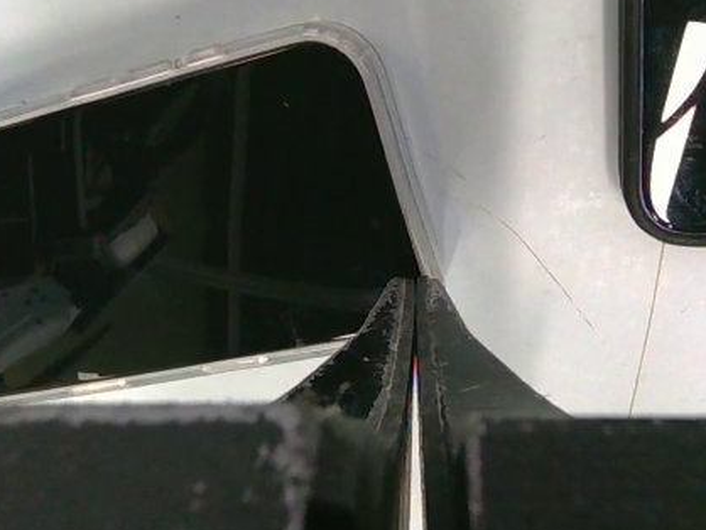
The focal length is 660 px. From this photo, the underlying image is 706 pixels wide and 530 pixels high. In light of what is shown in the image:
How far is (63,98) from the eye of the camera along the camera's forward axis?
0.527 ft

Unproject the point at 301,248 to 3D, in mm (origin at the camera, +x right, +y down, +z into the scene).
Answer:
(-13, -5, 159)

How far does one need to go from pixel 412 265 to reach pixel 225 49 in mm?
65

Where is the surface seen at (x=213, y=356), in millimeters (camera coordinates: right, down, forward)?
(-37, 23, 180)

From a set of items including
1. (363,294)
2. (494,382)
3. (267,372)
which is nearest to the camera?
(494,382)

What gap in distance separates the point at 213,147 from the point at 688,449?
135mm

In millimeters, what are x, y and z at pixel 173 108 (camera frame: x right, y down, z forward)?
(-41, -36, 149)

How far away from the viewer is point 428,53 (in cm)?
14.0

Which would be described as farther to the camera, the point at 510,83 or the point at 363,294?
the point at 363,294

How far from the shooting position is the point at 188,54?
0.15 meters

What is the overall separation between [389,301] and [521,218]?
0.04 meters

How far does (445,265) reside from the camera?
0.528ft

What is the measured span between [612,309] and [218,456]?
14.1 centimetres

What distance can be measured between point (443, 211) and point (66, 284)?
10.1cm

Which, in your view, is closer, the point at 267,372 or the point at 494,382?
the point at 494,382

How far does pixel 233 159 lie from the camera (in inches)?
6.00

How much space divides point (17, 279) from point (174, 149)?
0.06 meters

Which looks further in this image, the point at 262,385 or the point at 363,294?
the point at 262,385

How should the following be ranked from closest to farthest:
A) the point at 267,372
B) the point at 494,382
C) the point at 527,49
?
1. the point at 494,382
2. the point at 527,49
3. the point at 267,372

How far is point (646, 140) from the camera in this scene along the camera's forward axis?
0.13 meters

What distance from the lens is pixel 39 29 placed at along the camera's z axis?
15.8 centimetres

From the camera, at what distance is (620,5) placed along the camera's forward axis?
0.404 ft

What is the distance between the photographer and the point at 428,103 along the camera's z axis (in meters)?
0.14
